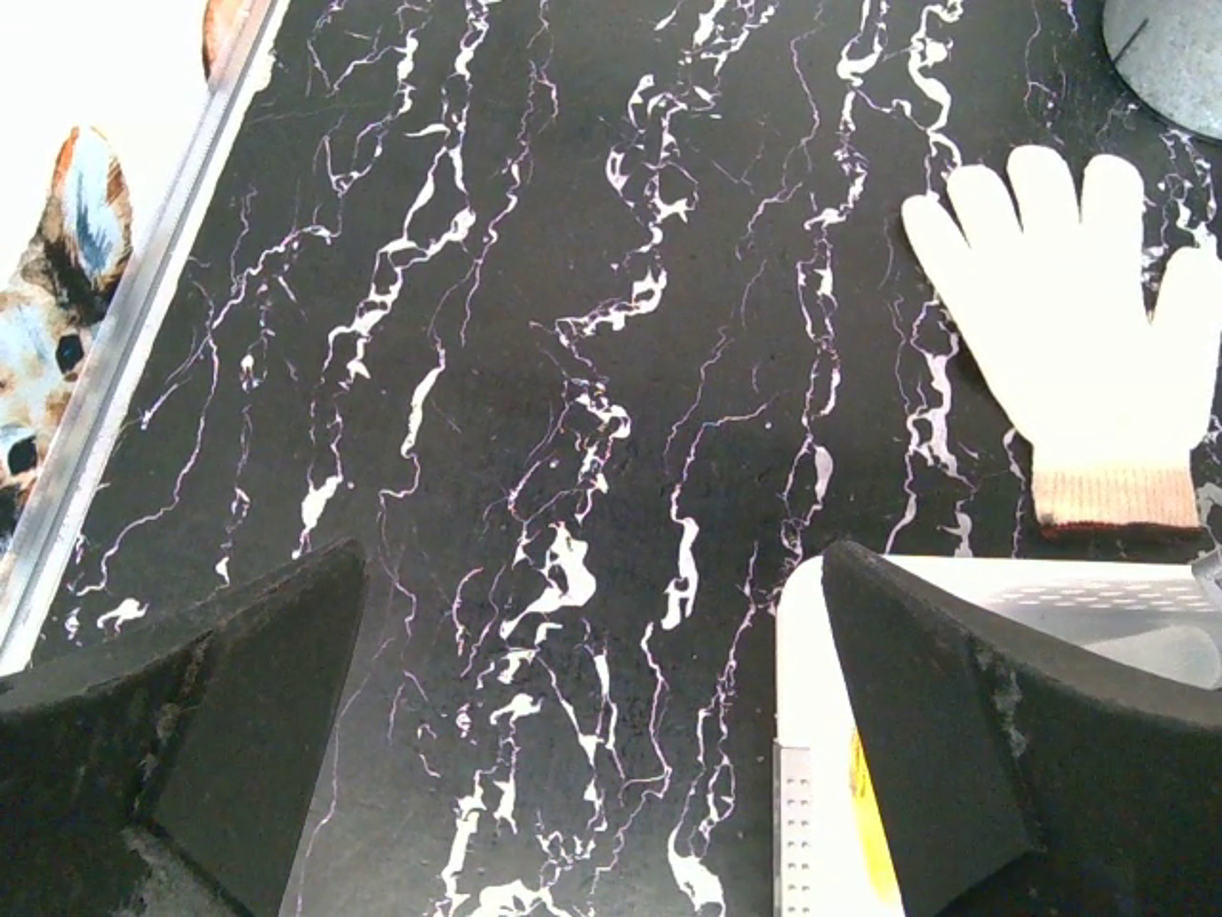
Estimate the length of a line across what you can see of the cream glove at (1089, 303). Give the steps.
Actual size ≈ 21.3 cm
Edge pixels: (1017, 148), (1193, 527)
Apparent size = √((1193 - 1017)² + (527 - 148)²) = 418 px
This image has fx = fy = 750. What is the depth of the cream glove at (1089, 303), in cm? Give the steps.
Depth = focal length × actual size / apparent size = 750 × 21.3 / 418 = 38.2 cm
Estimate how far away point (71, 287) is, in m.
0.409
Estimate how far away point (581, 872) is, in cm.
31.4
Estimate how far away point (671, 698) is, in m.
0.331
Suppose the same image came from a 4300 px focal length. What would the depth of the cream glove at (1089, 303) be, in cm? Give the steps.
Depth = focal length × actual size / apparent size = 4300 × 21.3 / 418 = 219.1 cm
